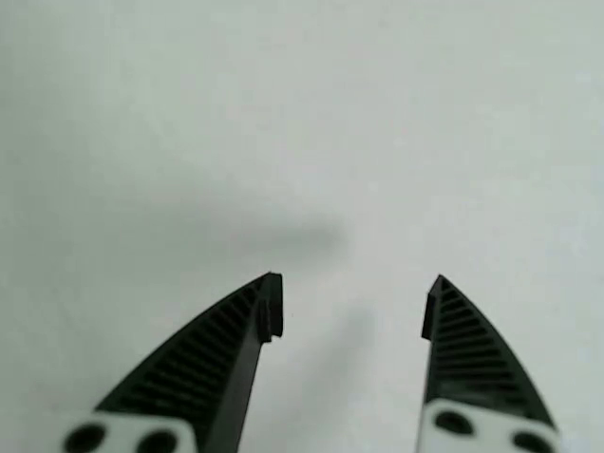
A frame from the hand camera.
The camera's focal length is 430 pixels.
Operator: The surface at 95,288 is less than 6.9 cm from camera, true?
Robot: No.
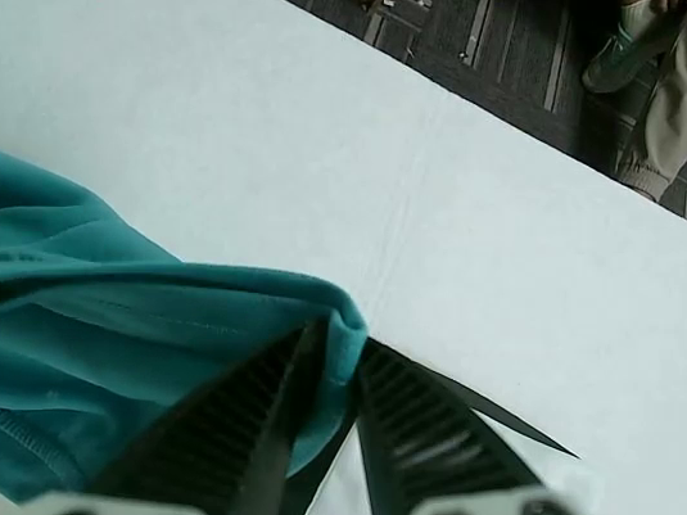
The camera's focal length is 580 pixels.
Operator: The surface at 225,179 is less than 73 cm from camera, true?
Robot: Yes.
